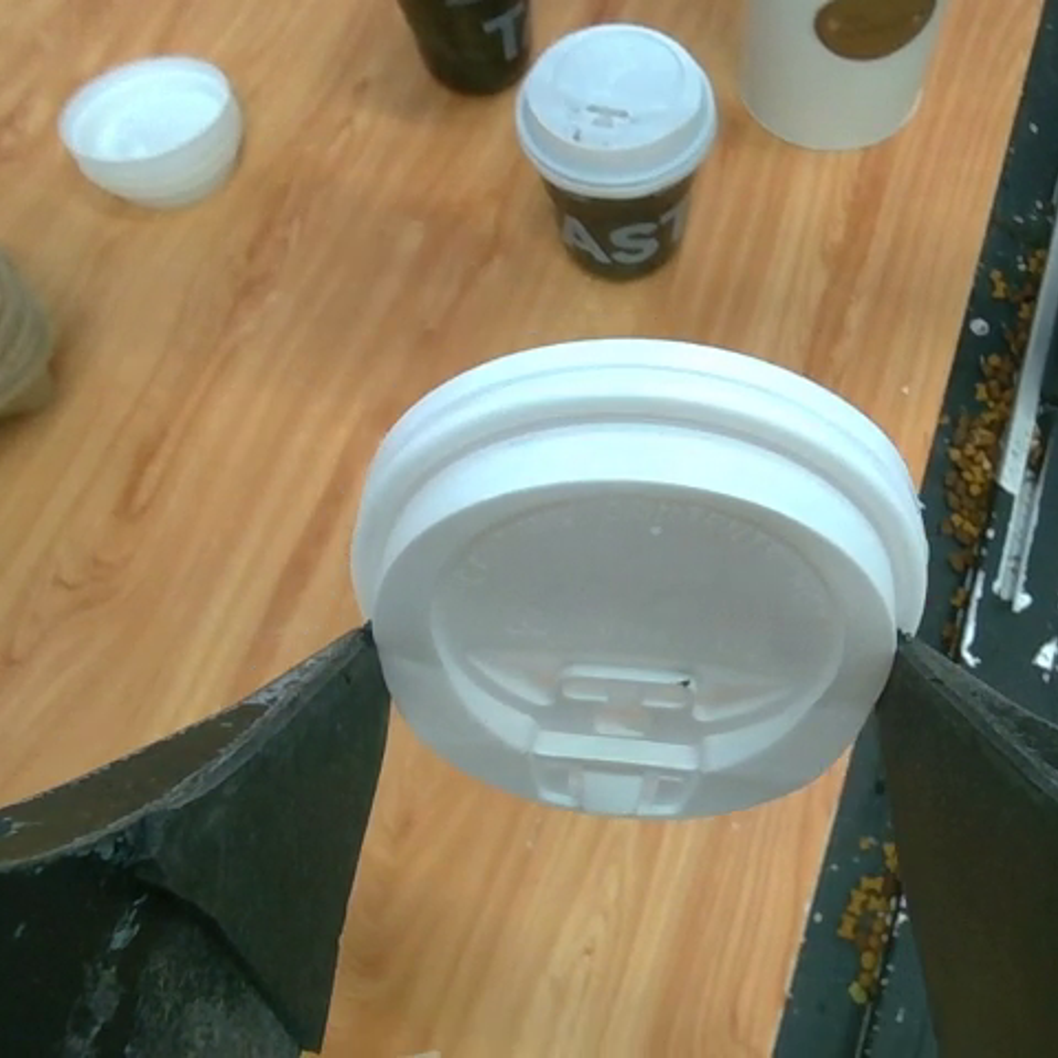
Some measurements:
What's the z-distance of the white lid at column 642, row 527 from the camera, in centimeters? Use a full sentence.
The white lid at column 642, row 527 lies at roughly 12.0 centimeters from the camera.

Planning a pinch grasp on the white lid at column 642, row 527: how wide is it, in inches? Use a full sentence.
Edge to edge, the white lid at column 642, row 527 spans 3.1 inches.

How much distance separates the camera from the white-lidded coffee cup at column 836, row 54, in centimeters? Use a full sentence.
The estimated depth of the white-lidded coffee cup at column 836, row 54 from the camera is 47.6 centimeters.

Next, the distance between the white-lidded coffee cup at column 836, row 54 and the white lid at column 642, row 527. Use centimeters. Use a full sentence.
The white lid at column 642, row 527 lies at a distance from the white-lidded coffee cup at column 836, row 54 of about 44.1 centimeters.

